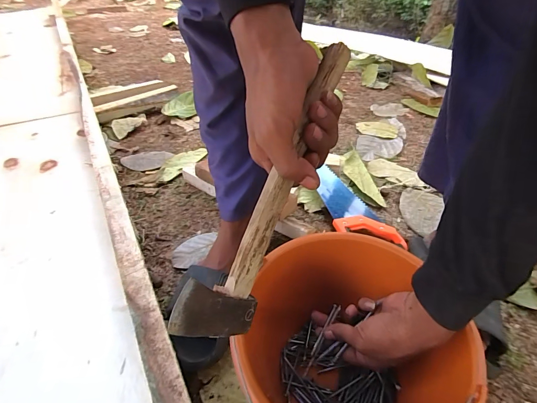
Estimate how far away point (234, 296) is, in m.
0.236
